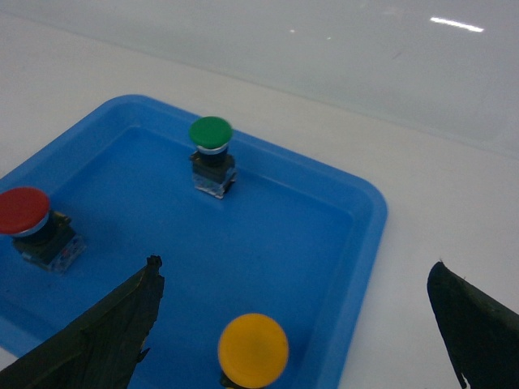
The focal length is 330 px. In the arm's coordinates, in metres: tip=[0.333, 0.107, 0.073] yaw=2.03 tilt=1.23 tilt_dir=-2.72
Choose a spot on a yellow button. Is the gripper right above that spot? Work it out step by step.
Yellow button: pixel (252, 350)
Where the gripper would land: (267, 361)
Error right in the image ≈ -0.009 m
Error up in the image ≈ 0.005 m
Image right, in the arm's axes = (cos(yaw), sin(yaw)) = (cos(2.03), sin(2.03)) = (-0.443, 0.896)
Image up, in the arm's axes = (-sin(yaw), cos(yaw)) = (-0.896, -0.443)
Move = error right × image right + error up × image up = -0.009 × (-0.443, 0.896) + 0.005 × (-0.896, -0.443) = (0.000, -0.010) m
Goal = tip + move = (0.333, 0.107) + (0.000, -0.010) = (0.333, 0.097) m
Distance to move = √(0.000² + (-0.010)²) = 0.010 m
Lined up (within 0.02 m)? 0.010 < 0.02, so yes
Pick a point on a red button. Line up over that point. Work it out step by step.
Red button: pixel (23, 211)
Where the gripper would land: (267, 361)
Error right in the image ≈ -0.169 m
Error up in the image ≈ 0.088 m
Image right, in the arm's axes = (cos(yaw), sin(yaw)) = (cos(2.03), sin(2.03)) = (-0.443, 0.896)
Image up, in the arm's axes = (-sin(yaw), cos(yaw)) = (-0.896, -0.443)
Move = error right × image right + error up × image up = -0.169 × (-0.443, 0.896) + 0.088 × (-0.896, -0.443) = (-0.004, -0.190) m
Goal = tip + move = (0.333, 0.107) + (-0.004, -0.190) = (0.329, -0.083) m
Distance to move = √((-0.004)² + (-0.190)²) = 0.190 m
Lined up before the move (within 0.02 m)? 0.190 ≥ 0.02, so no
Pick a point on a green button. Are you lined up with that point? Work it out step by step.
Green button: pixel (210, 133)
Where the gripper would land: (267, 361)
Error right in the image ≈ -0.053 m
Error up in the image ≈ 0.178 m
Image right, in the arm's axes = (cos(yaw), sin(yaw)) = (cos(2.03), sin(2.03)) = (-0.443, 0.896)
Image up, in the arm's axes = (-sin(yaw), cos(yaw)) = (-0.896, -0.443)
Move = error right × image right + error up × image up = -0.053 × (-0.443, 0.896) + 0.178 × (-0.896, -0.443) = (-0.136, -0.126) m
Goal = tip + move = (0.333, 0.107) + (-0.136, -0.126) = (0.197, -0.019) m
Distance to move = √((-0.136)² + (-0.126)²) = 0.185 m
Lined up (within 0.02 m)? 0.185 ≥ 0.02, so no
